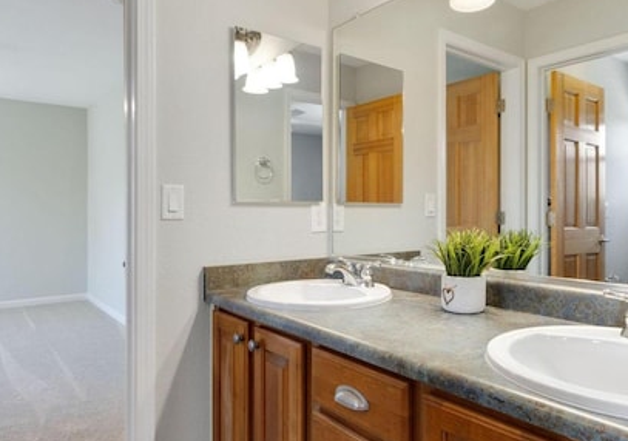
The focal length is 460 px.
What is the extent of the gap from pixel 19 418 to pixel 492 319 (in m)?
2.63

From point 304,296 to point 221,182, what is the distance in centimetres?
53

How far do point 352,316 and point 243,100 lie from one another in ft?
3.18

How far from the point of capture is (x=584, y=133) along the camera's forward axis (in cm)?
116

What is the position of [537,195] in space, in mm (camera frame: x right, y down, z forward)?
(656, -74, 1284)

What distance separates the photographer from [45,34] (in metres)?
3.51

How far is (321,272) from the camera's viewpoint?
197cm

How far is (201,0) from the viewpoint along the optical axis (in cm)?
170

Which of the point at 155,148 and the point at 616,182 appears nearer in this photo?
the point at 616,182

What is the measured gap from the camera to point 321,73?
6.60ft

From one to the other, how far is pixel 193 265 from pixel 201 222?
0.51 feet

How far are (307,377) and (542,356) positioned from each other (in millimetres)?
583

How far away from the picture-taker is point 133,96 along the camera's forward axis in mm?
1566

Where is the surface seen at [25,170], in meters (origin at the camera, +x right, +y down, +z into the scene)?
(-3.30, -0.57, 5.65)

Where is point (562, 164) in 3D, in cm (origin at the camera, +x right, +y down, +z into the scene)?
(70, -16, 122)

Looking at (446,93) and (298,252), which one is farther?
(298,252)

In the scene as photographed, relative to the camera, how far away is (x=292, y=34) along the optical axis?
1928mm

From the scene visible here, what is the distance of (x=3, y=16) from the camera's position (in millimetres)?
3182

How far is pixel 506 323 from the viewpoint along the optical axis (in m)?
1.14

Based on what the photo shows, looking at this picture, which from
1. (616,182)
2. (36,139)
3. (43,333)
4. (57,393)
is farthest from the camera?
(36,139)

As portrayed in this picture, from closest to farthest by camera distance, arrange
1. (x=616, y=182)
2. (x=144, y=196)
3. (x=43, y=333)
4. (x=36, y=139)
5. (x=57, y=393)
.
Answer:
(x=616, y=182), (x=144, y=196), (x=57, y=393), (x=43, y=333), (x=36, y=139)

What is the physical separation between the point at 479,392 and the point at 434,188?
1.01 metres

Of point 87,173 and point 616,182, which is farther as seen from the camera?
point 87,173
